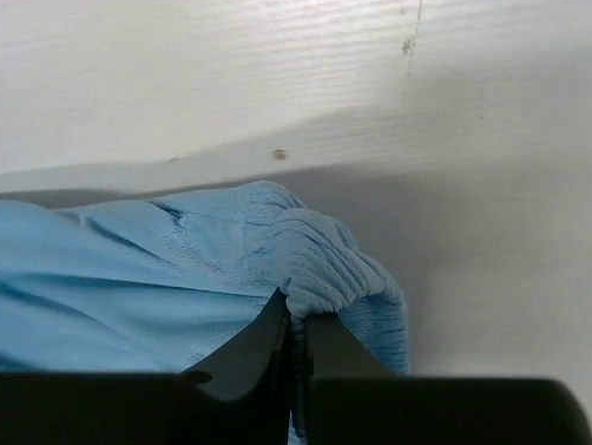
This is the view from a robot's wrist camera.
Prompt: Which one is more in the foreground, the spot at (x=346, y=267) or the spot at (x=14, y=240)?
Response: spot at (x=346, y=267)

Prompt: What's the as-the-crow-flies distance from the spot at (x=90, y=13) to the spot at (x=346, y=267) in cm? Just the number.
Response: 17.5

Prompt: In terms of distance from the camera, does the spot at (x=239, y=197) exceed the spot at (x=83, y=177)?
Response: No

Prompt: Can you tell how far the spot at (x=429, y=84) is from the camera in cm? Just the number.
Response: 19.0

